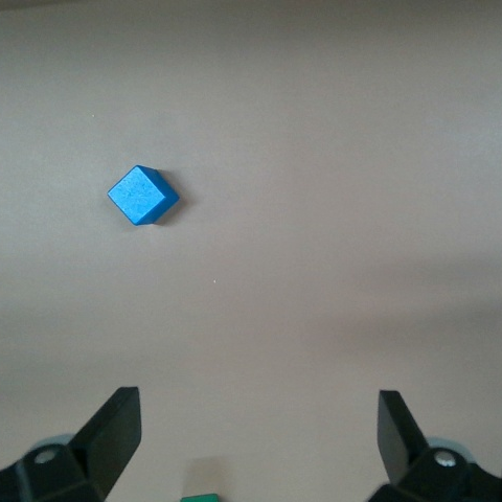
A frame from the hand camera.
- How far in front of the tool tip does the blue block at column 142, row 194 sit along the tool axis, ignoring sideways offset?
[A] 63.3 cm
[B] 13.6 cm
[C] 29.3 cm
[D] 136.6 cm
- C
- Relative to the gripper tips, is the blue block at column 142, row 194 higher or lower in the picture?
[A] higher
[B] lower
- A
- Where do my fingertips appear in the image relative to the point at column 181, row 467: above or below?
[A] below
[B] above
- B
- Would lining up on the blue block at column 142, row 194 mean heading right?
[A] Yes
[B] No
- B
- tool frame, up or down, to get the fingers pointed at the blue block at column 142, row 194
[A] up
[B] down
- A
